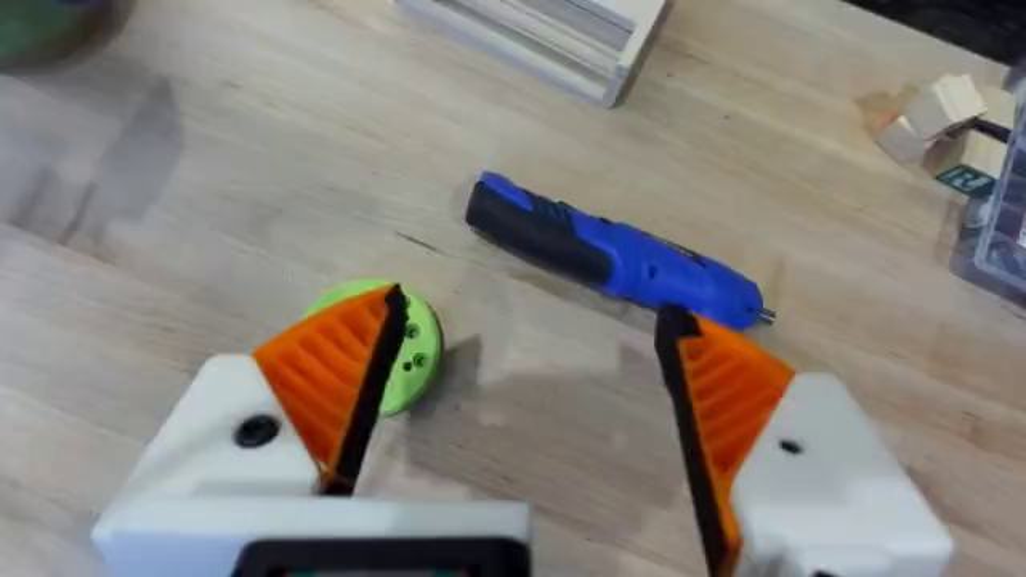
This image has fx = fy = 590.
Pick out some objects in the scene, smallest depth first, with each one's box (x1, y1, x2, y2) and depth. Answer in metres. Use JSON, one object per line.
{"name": "blue electric screwdriver", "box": [465, 171, 776, 330], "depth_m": 0.359}
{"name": "green round disc", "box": [305, 279, 442, 415], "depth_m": 0.370}
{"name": "wooden block", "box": [904, 75, 986, 139], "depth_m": 0.389}
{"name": "wooden block", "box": [927, 130, 1008, 197], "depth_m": 0.415}
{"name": "wooden block", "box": [875, 117, 933, 163], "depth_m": 0.427}

